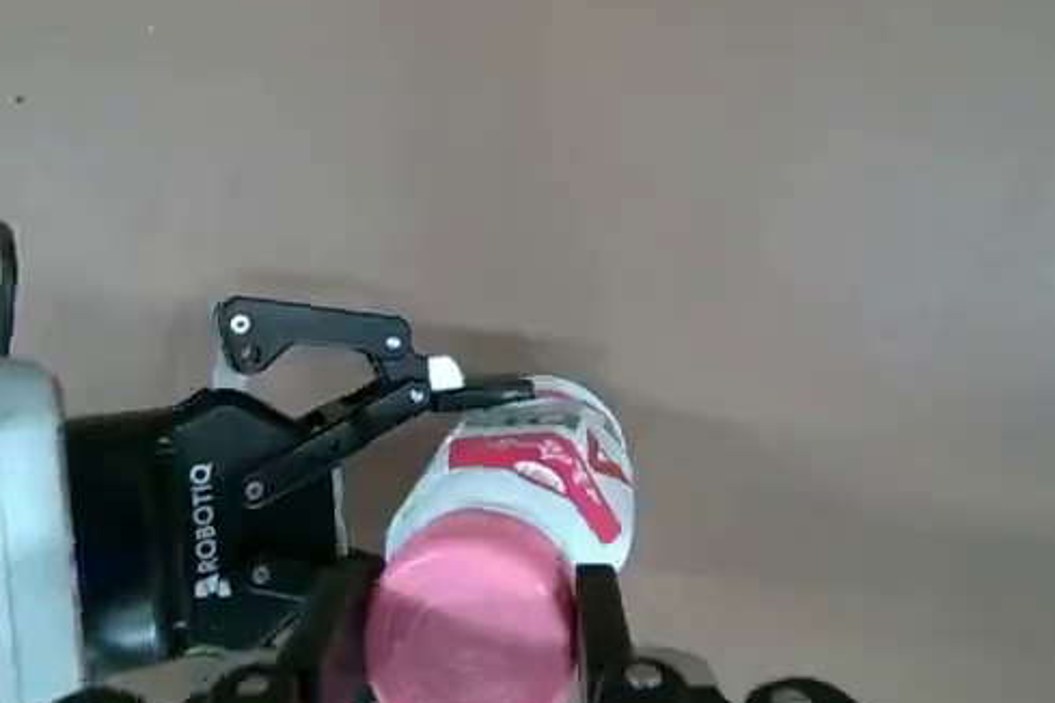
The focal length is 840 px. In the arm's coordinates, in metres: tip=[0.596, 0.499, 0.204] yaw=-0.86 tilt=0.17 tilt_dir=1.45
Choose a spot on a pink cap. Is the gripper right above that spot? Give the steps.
Pink cap: pixel (469, 632)
Spot straight below the gripper: (474, 598)
Error right in the image ≈ 0.003 m
Error up in the image ≈ 0.000 m
Image right, in the arm's axes = (cos(yaw), sin(yaw)) = (cos(-0.86), sin(-0.86)) = (0.652, -0.758)
Image up, in the arm's axes = (-sin(yaw), cos(yaw)) = (0.758, 0.652)
Move = error right × image right + error up × image up = 0.003 × (0.652, -0.758) + 0.000 × (0.758, 0.652) = (0.002, -0.002) m
Target = tip + move = (0.596, 0.499) + (0.002, -0.002) = (0.598, 0.497) m
Length of the move = √(0.002² + (-0.002)²) = 0.003 m
Lined up (within 0.02 m)? 0.003 < 0.02, so yes
